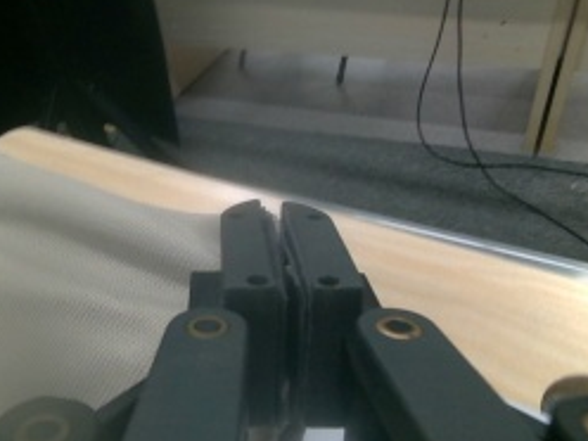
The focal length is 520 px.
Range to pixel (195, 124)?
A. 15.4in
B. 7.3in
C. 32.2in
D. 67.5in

D. 67.5in

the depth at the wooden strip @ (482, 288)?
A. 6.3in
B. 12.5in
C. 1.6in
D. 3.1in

B. 12.5in

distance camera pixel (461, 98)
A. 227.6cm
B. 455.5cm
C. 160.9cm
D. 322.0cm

C. 160.9cm

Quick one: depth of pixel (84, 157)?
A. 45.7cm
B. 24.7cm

A. 45.7cm

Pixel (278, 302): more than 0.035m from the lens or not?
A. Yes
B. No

A. Yes

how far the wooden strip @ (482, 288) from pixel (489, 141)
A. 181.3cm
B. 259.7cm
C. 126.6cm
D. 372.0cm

C. 126.6cm

